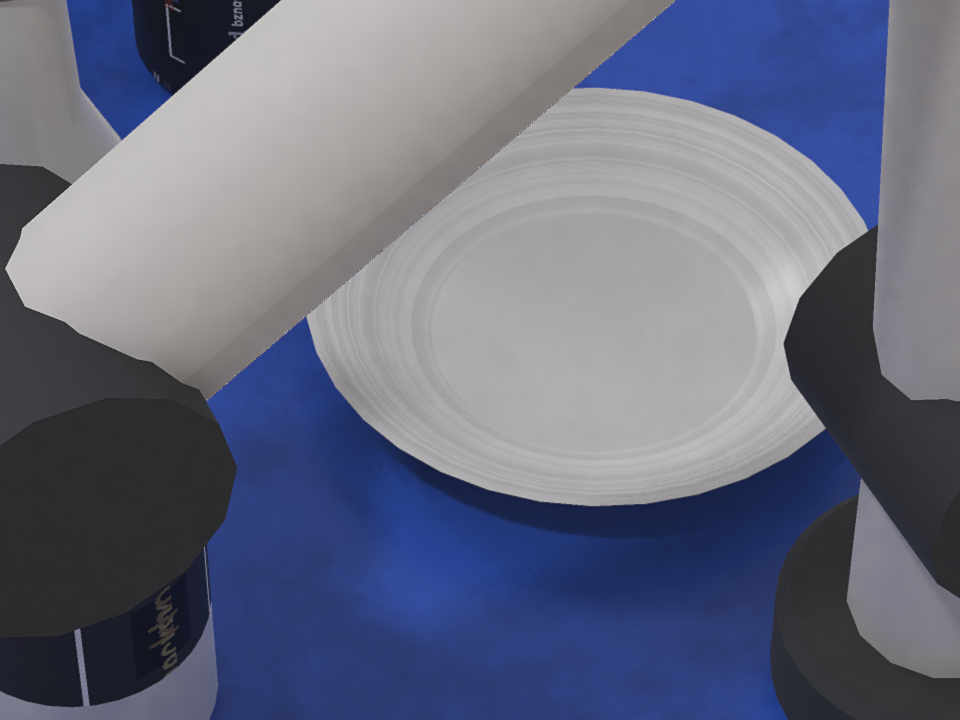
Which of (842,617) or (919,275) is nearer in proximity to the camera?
(919,275)

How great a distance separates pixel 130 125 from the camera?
1.266 m

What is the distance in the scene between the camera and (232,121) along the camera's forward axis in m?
0.819

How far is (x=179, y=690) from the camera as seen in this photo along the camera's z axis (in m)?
1.061

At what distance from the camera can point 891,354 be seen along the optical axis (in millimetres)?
982

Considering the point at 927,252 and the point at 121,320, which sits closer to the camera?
the point at 121,320

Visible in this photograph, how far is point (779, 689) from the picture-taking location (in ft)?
3.570

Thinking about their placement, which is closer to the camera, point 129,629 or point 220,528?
point 129,629

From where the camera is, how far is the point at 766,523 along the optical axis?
3.755 ft

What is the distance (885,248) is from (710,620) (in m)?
0.194

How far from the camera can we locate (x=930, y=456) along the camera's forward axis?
97.5 cm

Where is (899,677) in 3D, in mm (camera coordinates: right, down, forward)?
(120, 91, 1059)

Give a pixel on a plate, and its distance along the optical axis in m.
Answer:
(597, 307), 1.202 m

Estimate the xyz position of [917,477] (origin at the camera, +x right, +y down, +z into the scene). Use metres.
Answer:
(0.116, 0.031, 0.979)

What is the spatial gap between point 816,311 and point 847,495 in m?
0.152

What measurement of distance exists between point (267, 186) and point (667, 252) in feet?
1.366

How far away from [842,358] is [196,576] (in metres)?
0.192

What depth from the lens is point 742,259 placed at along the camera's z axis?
1213mm
